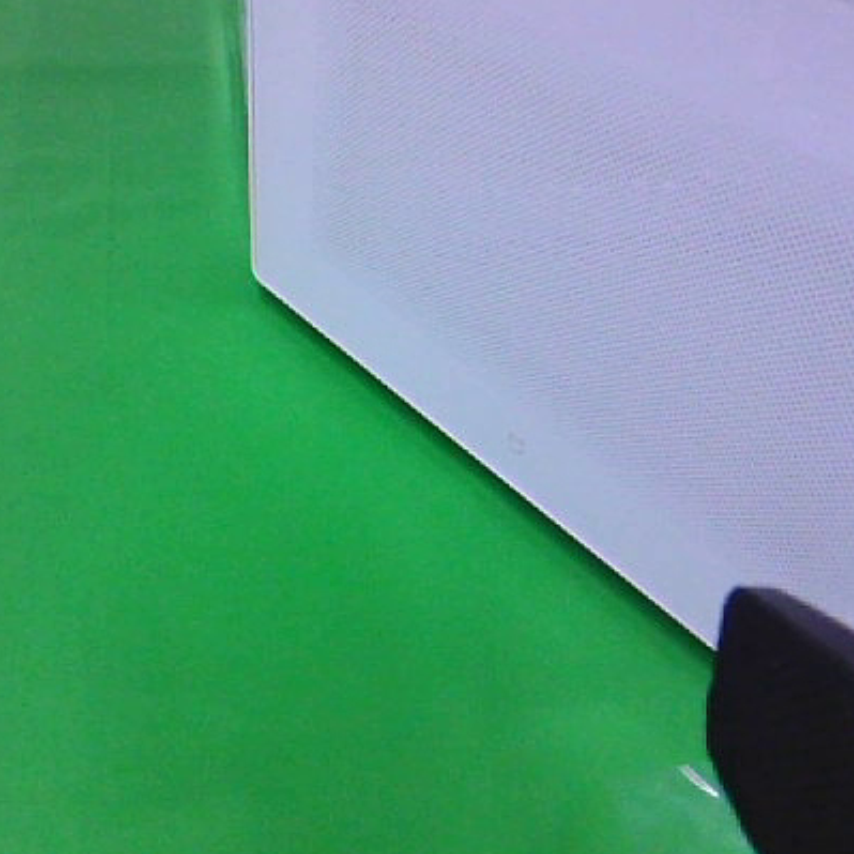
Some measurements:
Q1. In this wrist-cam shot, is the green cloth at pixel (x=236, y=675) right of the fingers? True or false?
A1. False

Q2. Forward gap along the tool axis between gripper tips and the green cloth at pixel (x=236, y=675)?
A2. 247mm more.

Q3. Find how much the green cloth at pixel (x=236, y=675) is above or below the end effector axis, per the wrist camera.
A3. Around 178mm down, I think.

